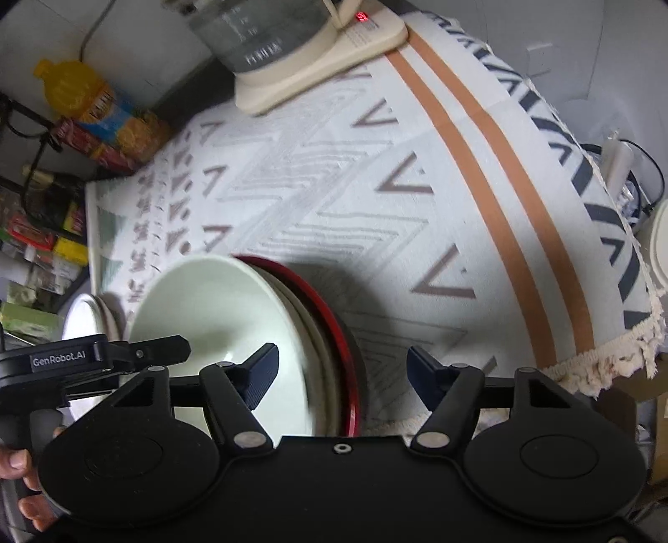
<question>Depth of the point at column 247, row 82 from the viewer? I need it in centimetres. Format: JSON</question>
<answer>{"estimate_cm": 30.0}</answer>
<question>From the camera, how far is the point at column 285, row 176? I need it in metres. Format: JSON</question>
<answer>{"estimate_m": 0.274}</answer>
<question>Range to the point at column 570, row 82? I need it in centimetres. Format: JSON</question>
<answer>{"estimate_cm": 54.1}</answer>
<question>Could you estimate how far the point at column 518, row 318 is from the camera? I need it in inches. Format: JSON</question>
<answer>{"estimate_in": 6.9}</answer>
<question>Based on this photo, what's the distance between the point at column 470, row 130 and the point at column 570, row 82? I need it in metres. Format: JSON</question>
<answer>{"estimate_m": 0.732}</answer>
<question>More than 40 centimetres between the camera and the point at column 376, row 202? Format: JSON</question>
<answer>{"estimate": false}</answer>
